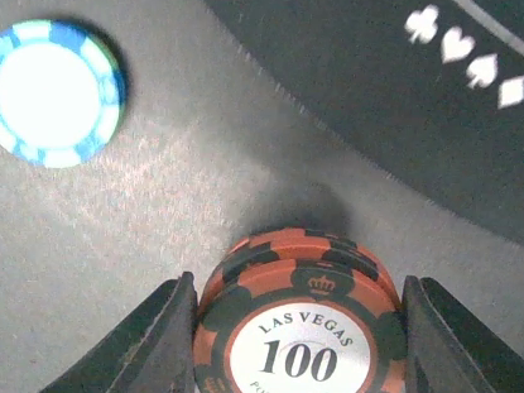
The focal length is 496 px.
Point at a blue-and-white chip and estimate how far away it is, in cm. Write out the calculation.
Pixel: (48, 92)
Edge pixels: (51, 19), (51, 167)
Size in pixels = 167 - 19 = 148 px
Actual size ≈ 4.1 cm
Distance = focal length × actual size / size in pixels = 496 × 4.1 / 148 = 13.7 cm
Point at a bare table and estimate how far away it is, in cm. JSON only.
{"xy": [203, 170], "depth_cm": 14.8}
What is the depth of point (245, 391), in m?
0.092
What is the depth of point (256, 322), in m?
0.090
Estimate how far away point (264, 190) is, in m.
0.150
